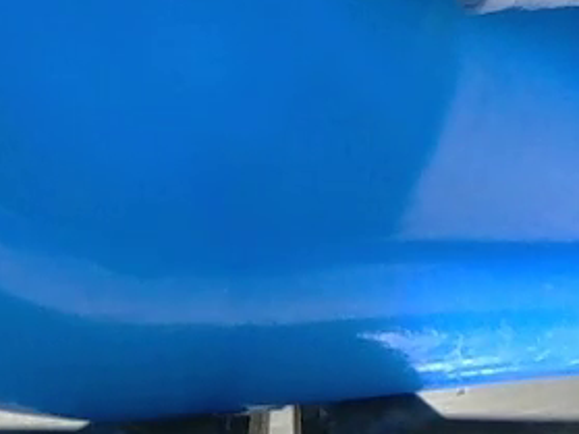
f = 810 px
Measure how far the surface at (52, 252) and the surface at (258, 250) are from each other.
2.3 centimeters
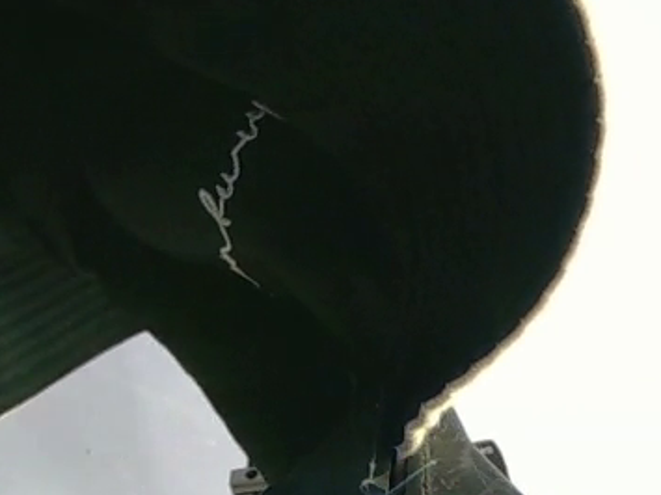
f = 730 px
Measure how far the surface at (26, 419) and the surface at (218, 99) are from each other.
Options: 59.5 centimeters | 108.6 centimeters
59.5 centimeters
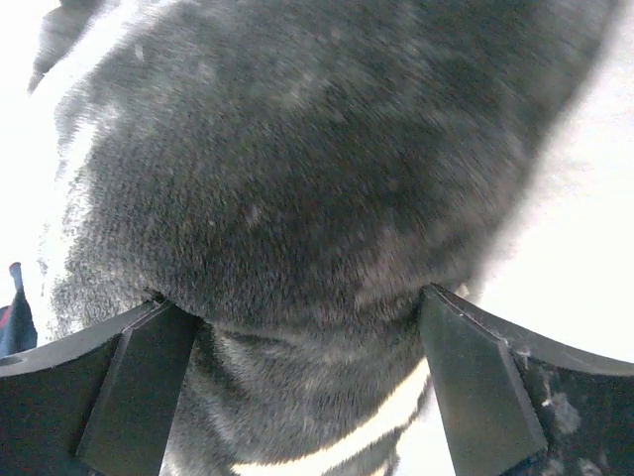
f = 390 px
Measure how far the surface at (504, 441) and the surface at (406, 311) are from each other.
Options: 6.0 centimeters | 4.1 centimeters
6.0 centimeters
